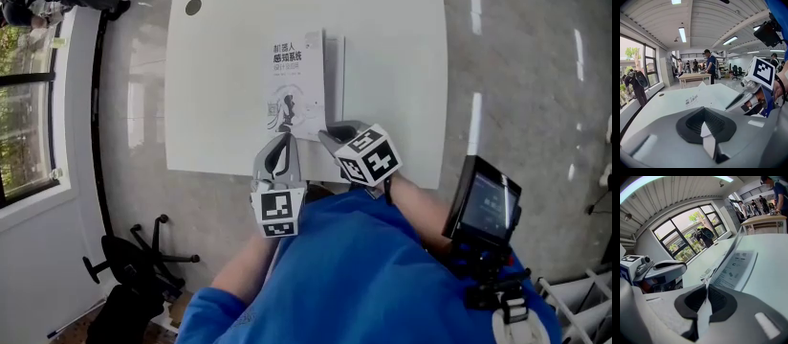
Query: Can you estimate how far the surface at x=709, y=218 is from the printed page near x=738, y=266?
A) 3.34 m B) 1.80 m
Result: A) 3.34 m
Query: Assess if the surface at x=687, y=250 is at a larger distance from the camera than the printed page near x=738, y=266.
A) No B) Yes
Result: B) Yes
Query: What is the direct line distance between the surface at x=689, y=254 and the surface at x=703, y=251?
A) 0.99 m B) 0.49 m C) 1.41 m D) 0.70 m
Result: D) 0.70 m
Query: Between the surface at x=703, y=232 and the surface at x=689, y=254, which is further from where the shot was taken?
A) the surface at x=703, y=232 B) the surface at x=689, y=254
Result: B) the surface at x=689, y=254
Query: Compare the depth of the surface at x=746, y=247 and the surface at x=703, y=251. Which is farther?
A) the surface at x=746, y=247 B) the surface at x=703, y=251
Result: B) the surface at x=703, y=251
